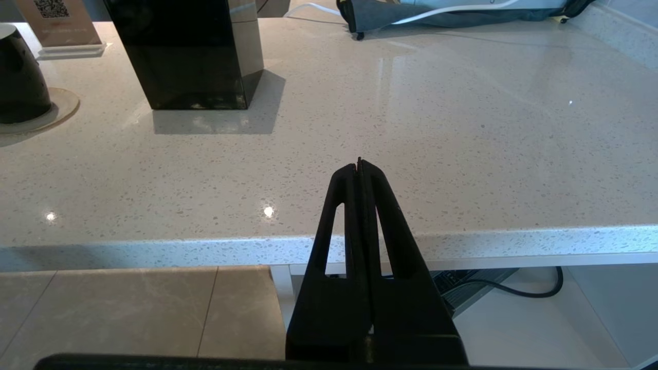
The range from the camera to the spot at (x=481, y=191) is 0.322 m.
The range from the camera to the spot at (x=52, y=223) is 0.298 m.
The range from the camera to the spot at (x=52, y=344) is 1.067 m.
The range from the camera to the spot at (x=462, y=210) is 0.305 m.
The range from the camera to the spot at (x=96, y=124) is 0.410 m.
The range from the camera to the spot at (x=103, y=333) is 1.088 m.
